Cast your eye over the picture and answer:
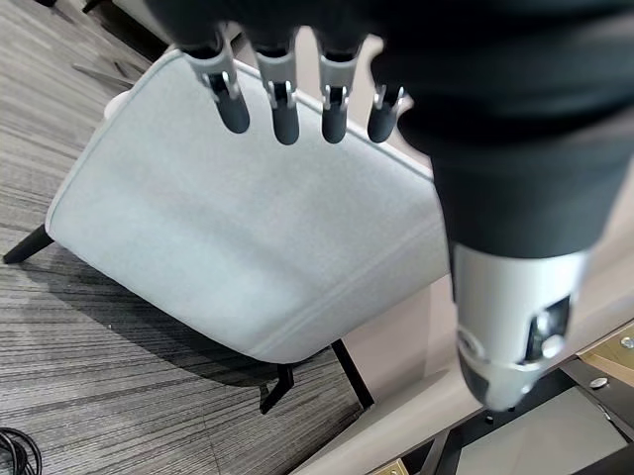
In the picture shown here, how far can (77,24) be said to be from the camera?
1126 millimetres

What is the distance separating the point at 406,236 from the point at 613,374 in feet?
0.96

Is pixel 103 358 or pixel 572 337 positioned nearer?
pixel 572 337

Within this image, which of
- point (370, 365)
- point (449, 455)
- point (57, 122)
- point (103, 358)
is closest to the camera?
point (449, 455)

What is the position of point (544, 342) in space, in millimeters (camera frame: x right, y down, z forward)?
(54, 21, 76)

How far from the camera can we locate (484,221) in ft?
0.20

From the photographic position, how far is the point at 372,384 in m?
1.08

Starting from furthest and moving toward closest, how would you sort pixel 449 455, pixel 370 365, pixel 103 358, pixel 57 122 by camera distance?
pixel 370 365 → pixel 57 122 → pixel 103 358 → pixel 449 455

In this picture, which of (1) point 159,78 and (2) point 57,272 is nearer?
(1) point 159,78

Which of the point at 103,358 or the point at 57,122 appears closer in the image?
the point at 103,358

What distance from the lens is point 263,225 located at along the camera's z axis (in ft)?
1.49

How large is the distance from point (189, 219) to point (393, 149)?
0.30 m

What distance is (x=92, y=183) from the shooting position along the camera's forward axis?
1.387ft

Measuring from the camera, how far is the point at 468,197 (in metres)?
0.06

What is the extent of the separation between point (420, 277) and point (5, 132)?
918 mm

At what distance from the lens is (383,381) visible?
106.3cm

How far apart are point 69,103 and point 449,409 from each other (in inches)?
46.23

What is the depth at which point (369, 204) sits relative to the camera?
0.45 metres

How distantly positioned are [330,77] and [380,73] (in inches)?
3.09

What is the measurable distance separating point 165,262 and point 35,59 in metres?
0.89

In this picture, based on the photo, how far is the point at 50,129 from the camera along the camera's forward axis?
756mm

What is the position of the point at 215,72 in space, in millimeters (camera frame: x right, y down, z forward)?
(-38, -64, 108)

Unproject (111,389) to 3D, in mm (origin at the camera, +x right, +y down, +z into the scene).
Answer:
(-349, 221, 512)
